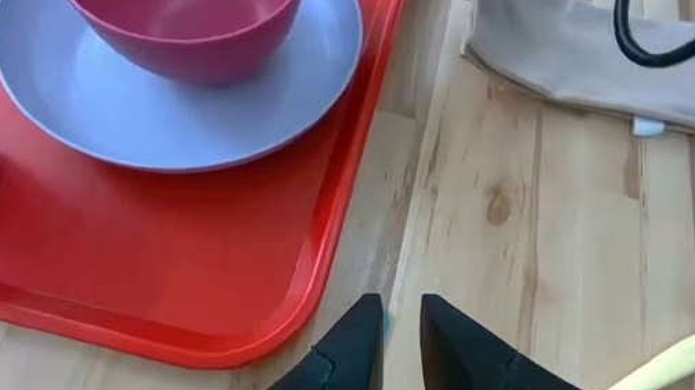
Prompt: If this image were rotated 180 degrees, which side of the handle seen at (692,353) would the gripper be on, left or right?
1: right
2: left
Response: 1

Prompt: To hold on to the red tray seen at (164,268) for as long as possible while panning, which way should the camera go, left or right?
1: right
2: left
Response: 2

